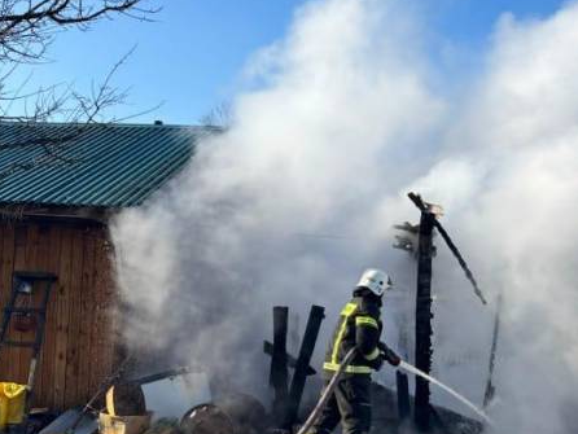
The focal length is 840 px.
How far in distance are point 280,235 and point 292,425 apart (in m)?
2.56

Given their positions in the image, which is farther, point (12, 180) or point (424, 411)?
point (12, 180)

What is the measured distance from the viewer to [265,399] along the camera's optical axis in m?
10.9

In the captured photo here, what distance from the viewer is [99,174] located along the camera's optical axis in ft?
40.2

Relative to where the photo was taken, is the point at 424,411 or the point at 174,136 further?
the point at 174,136

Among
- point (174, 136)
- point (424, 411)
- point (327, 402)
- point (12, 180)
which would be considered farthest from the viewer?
point (174, 136)

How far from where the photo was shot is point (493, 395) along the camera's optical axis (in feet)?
32.9

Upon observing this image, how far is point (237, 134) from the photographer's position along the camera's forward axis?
12.3 meters

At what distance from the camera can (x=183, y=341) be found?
10.9m

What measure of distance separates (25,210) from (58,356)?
6.21 feet

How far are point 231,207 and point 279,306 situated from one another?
1454 millimetres

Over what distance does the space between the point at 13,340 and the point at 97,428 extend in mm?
1985

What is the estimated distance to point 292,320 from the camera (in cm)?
1125

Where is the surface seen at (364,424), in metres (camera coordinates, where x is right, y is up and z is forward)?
(0.74, -2.03, 8.18)

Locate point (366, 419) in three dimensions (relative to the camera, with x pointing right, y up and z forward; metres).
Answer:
(0.76, -1.99, 8.24)

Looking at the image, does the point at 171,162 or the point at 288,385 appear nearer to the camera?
the point at 288,385

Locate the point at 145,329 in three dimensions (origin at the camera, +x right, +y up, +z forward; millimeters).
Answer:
(-1806, -1435, 10808)

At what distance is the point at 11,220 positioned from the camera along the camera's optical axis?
11.0 m

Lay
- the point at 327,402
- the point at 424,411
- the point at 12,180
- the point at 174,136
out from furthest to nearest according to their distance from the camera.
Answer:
the point at 174,136 → the point at 12,180 → the point at 424,411 → the point at 327,402

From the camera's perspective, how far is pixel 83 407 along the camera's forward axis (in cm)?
1055

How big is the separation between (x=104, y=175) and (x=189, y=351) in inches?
116

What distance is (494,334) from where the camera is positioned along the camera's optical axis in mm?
10318

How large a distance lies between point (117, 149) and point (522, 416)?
785 cm
